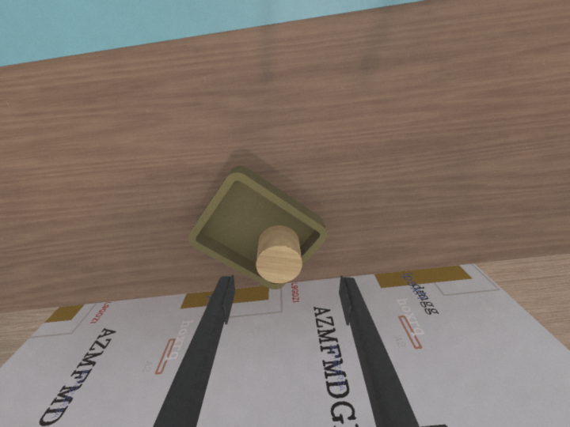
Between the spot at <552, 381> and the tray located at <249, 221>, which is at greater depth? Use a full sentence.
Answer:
Of the pair the spot at <552, 381> and the tray located at <249, 221>, the one farther out is the spot at <552, 381>.
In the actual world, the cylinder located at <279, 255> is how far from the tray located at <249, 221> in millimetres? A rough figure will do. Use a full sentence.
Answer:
The direct distance between the cylinder located at <279, 255> and the tray located at <249, 221> works out to 48 mm.
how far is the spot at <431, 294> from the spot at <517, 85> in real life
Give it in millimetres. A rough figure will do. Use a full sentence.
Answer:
The distance of the spot at <517, 85> from the spot at <431, 294> is about 342 mm.
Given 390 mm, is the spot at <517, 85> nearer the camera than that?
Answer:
yes
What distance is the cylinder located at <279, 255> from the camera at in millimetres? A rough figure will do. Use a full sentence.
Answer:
Relative to the camera, the cylinder located at <279, 255> sits at a depth of 233 mm.
